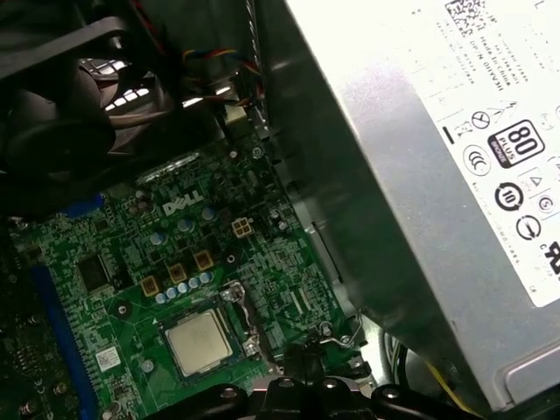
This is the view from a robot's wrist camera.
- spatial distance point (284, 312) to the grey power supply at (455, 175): 15.7 cm
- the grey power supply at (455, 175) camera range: 8.1 cm
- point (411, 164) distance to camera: 8.2 cm
